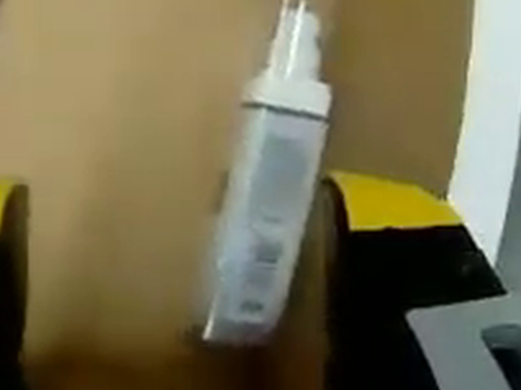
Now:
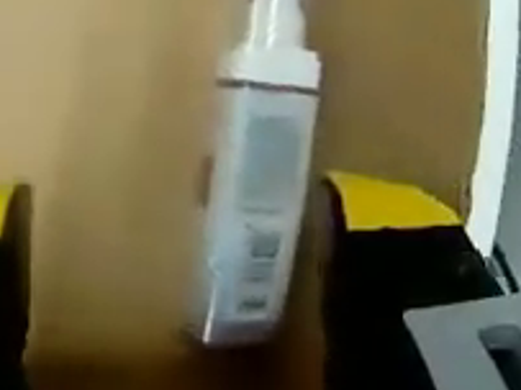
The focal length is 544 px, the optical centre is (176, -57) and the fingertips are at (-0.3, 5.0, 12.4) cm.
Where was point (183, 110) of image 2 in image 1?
[206, 128]
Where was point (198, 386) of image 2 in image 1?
[196, 383]
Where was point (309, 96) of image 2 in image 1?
[319, 122]
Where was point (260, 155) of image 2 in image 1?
[272, 170]
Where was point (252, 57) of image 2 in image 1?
[272, 84]
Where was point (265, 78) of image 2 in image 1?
[281, 103]
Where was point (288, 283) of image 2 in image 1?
[289, 288]
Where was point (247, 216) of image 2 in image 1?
[255, 224]
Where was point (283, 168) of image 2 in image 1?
[292, 183]
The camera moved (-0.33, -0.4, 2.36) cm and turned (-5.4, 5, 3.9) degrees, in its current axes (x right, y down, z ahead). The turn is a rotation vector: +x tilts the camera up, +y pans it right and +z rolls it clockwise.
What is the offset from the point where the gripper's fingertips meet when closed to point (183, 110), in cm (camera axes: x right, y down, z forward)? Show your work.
Same point in image 1: (206, 128)
Lens distortion: too large to triangulate
Depth ≈ 16.4 cm
Right of the camera ≈ 0.2 cm
Down from the camera ≈ 5.2 cm
Offset = (right, down, depth) − fingertips = (0.2, 5.2, 16.4) − (-0.3, 5.0, 12.4) = (0.5, 0.2, 4.0) cm
Between the fingers? no
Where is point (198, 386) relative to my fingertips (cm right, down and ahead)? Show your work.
Same point in image 1: (196, 383)
Lens distortion: large, but it has little effect on this depth
With the camera's turn undone = (196, 383) rotated by (5.4, -5, -3.9) degrees = (175, 303)
Parallax in y = 303 − 386 = -83 px
Pixels from centre = 303 − (-57) = 360 px
Depth = (focal length × move down − pixels from centre × move ahead) ÷ parallax = (544 × (-0.4) − 360 × 2.36) ÷ (-83) = (-217.6 − 849.6) ÷ (-83) = -1067.2 ÷ (-83) = 12.9 cm
Right of the camera ≈ 0.7 cm
Down from the camera ≈ 14.0 cm
Offset = (right, down, depth) − fingertips = (0.7, 14.0, 12.9) − (-0.3, 5.0, 12.4) = (1.0, 9.0, 0.5) cm
Between the fingers? no
